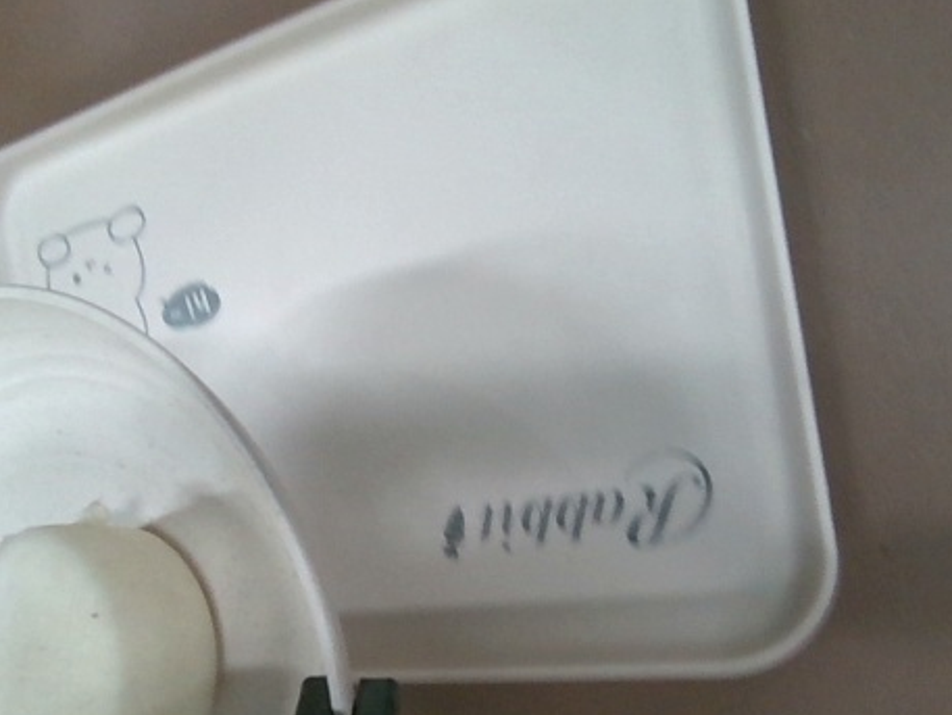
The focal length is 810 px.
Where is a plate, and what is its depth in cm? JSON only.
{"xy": [451, 226], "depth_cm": 25.6}
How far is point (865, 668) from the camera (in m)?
0.222
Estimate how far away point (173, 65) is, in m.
0.300
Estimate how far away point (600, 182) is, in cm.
23.5
